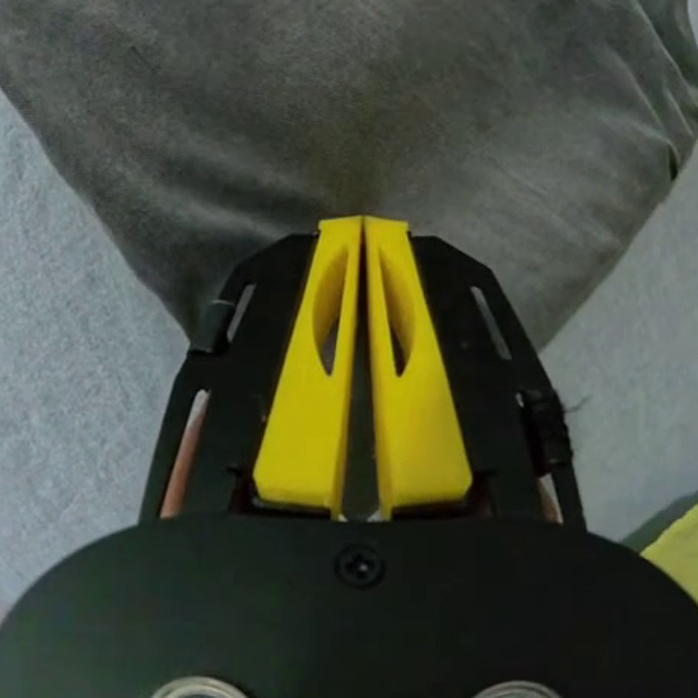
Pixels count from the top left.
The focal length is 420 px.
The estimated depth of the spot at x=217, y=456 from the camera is 2.8 inches.
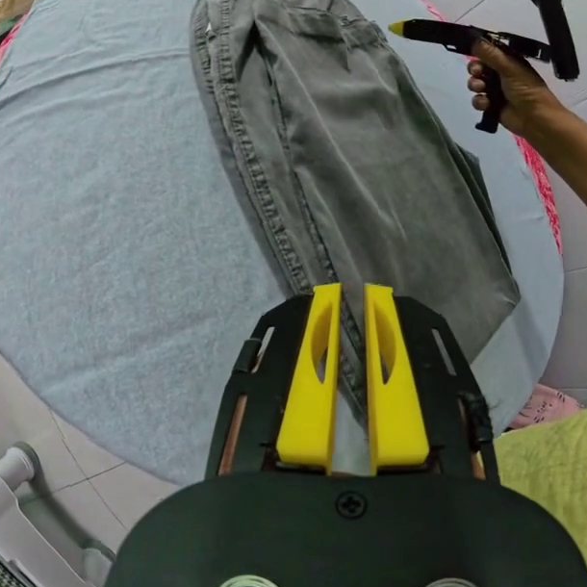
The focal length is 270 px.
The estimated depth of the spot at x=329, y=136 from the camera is 9.1 inches.
